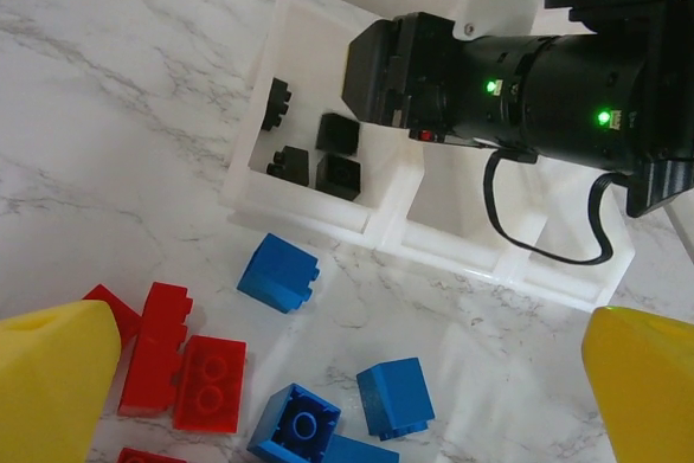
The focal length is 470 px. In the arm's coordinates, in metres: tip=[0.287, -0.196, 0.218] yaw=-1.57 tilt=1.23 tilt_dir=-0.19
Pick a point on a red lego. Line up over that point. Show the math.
Red lego: pixel (209, 399)
Going straight down, the gripper lands at: (161, 454)
Error right in the image ≈ 0.015 m
Error up in the image ≈ 0.025 m
Image right, in the arm's axes = (cos(yaw), sin(yaw)) = (cos(-1.57), sin(-1.57)) = (0.001, -1.000)
Image up, in the arm's axes = (-sin(yaw), cos(yaw)) = (1.000, 0.001)
Move = error right * image right + error up * image up = 0.015 * (0.001, -1.000) + 0.025 * (1.000, 0.001) = (0.025, -0.015) m
Goal = tip + move = (0.287, -0.196) + (0.025, -0.015) = (0.312, -0.211) m
Distance to move = sqrt(0.025^2 + (-0.015)^2) = 0.029 m
Lined up already (within 0.02 m)? 0.029 >= 0.02, so no
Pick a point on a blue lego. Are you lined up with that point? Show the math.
Blue lego: pixel (280, 271)
Going straight down, the gripper lands at: (161, 454)
Error right in the image ≈ 0.042 m
Error up in the image ≈ 0.103 m
Image right, in the arm's axes = (cos(yaw), sin(yaw)) = (cos(-1.57), sin(-1.57)) = (0.001, -1.000)
Image up, in the arm's axes = (-sin(yaw), cos(yaw)) = (1.000, 0.001)
Move = error right * image right + error up * image up = 0.042 * (0.001, -1.000) + 0.103 * (1.000, 0.001) = (0.103, -0.042) m
Goal = tip + move = (0.287, -0.196) + (0.103, -0.042) = (0.390, -0.238) m
Distance to move = sqrt(0.103^2 + (-0.042)^2) = 0.111 m
Lined up (within 0.02 m)? 0.111 >= 0.02, so no
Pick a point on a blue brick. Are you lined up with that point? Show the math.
Blue brick: pixel (293, 433)
Going straight down, the gripper lands at: (161, 454)
Error right in the image ≈ 0.056 m
Error up in the image ≈ 0.010 m
Image right, in the arm's axes = (cos(yaw), sin(yaw)) = (cos(-1.57), sin(-1.57)) = (0.001, -1.000)
Image up, in the arm's axes = (-sin(yaw), cos(yaw)) = (1.000, 0.001)
Move = error right * image right + error up * image up = 0.056 * (0.001, -1.000) + 0.010 * (1.000, 0.001) = (0.010, -0.056) m
Goal = tip + move = (0.287, -0.196) + (0.010, -0.056) = (0.297, -0.252) m
Distance to move = sqrt(0.010^2 + (-0.056)^2) = 0.057 m
Lined up (within 0.02 m)? 0.057 >= 0.02, so no
